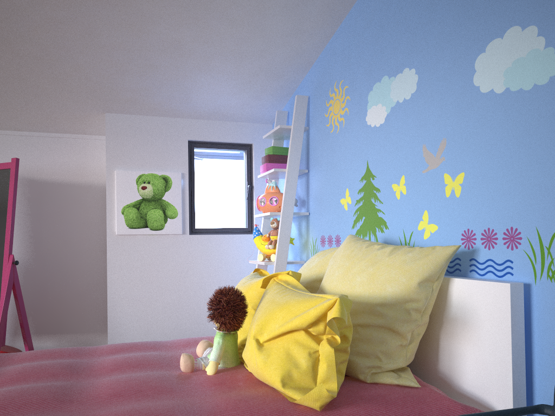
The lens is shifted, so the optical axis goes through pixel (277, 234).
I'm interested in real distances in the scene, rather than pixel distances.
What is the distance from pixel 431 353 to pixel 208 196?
223 cm

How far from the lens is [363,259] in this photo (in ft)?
5.88

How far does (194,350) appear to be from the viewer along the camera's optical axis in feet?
6.88

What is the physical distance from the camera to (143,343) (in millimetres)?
2281

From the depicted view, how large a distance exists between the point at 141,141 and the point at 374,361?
243 centimetres

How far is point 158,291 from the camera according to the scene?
3383 mm

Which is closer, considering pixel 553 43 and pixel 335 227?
pixel 553 43

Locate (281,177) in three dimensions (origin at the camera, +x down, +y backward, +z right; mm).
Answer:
(-385, -3237, 27)

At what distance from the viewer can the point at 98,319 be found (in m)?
3.59

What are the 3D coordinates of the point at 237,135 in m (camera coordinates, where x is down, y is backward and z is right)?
(-0.74, -3.60, -0.30)

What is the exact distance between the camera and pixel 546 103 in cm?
139

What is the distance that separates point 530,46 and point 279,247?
1.78 meters

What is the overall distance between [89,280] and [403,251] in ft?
8.68

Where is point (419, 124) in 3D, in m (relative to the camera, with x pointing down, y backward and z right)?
(-0.45, -1.95, 0.58)

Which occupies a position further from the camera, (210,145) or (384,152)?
(210,145)

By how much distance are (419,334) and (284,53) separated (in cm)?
188

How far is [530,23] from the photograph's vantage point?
4.72ft

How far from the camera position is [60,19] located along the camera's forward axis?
237 centimetres

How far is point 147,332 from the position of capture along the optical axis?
3351mm

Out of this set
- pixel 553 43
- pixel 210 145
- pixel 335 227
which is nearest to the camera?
pixel 553 43

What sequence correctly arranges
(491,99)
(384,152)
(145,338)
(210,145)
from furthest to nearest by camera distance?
(210,145), (145,338), (384,152), (491,99)

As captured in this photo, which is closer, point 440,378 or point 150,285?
point 440,378

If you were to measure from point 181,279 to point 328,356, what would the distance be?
2150mm
